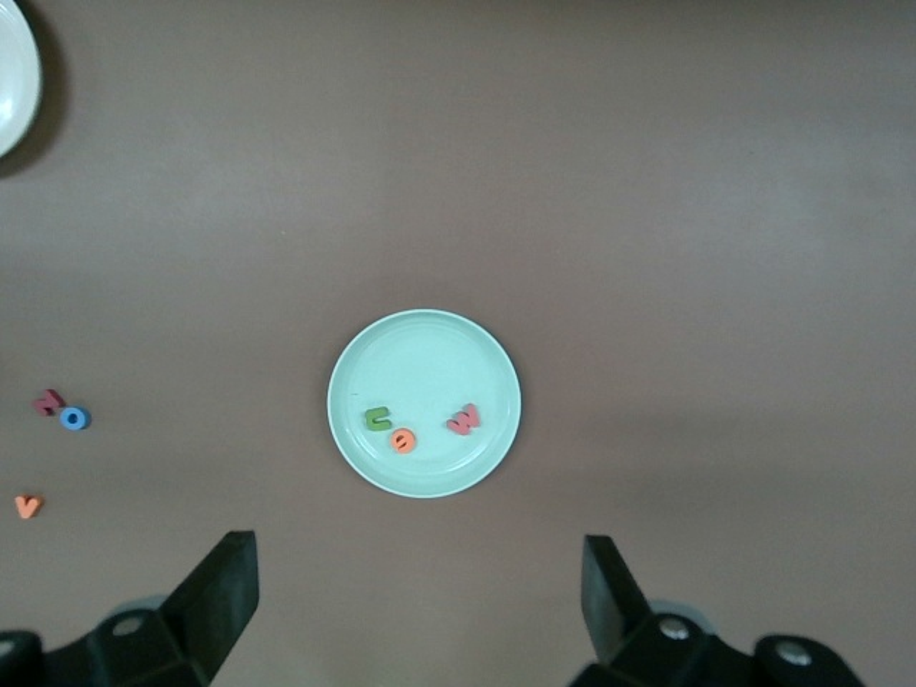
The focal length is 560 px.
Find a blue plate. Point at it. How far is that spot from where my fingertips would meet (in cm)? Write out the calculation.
Where the fingertips would meet: at (425, 547), depth ~ 16.4 cm
Blue plate: at (421, 364), depth ~ 58.4 cm
Ahead = object depth - fingertip depth = 58.4 - 16.4 = 42.0 cm
Right of the fingertips ~ -3.1 cm
Down from the fingertips ~ -4.0 cm
Distance = sqrt(ahead**2 + right**2 + down**2) = sqrt(42.0**2 + (-3.1)**2 + (-4.0)**2) = 42.3 cm
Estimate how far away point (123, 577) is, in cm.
61.8
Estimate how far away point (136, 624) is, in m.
0.106
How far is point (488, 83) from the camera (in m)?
0.552
